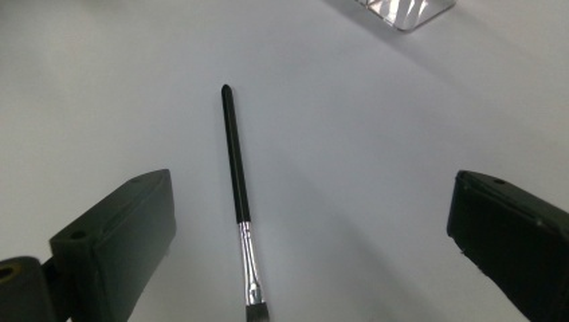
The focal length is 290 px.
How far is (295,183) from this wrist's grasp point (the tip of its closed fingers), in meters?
0.057

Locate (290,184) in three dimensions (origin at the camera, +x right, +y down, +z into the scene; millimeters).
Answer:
(4, 14, 169)

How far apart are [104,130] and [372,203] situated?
0.184 m

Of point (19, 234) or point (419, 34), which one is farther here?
point (419, 34)

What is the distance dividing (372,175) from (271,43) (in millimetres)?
130

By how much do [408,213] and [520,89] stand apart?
117 millimetres

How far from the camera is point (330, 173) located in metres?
0.170

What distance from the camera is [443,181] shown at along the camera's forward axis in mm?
162

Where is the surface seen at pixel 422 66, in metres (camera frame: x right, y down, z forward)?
(0.096, -0.066, 0.202)

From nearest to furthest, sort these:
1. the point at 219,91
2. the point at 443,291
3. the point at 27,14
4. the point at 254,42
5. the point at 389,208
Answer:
1. the point at 443,291
2. the point at 389,208
3. the point at 219,91
4. the point at 254,42
5. the point at 27,14

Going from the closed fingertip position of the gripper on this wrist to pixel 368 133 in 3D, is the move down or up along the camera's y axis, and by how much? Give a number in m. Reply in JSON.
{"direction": "up", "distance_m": 0.023}

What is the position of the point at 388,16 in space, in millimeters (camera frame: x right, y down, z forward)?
(81, -111, 224)

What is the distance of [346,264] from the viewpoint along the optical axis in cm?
14.6

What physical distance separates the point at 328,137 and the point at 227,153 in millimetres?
64

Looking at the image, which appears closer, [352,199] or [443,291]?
[443,291]

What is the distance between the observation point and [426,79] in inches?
7.74

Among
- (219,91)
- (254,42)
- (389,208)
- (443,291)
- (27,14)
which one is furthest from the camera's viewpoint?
(27,14)

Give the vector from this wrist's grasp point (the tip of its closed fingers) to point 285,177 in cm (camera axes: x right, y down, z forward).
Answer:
(-0.8, 0.4, 5.9)

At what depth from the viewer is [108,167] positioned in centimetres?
18.7

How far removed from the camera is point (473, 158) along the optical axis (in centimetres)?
16.6

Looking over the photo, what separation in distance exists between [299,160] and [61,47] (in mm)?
235

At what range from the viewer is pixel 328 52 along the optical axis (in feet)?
0.710

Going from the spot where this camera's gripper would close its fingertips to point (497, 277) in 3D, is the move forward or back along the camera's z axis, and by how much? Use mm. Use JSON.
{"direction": "back", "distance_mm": 33}

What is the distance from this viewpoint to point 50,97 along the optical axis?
0.222 m

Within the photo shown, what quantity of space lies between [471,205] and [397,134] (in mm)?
99

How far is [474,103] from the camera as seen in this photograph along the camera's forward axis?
184 mm
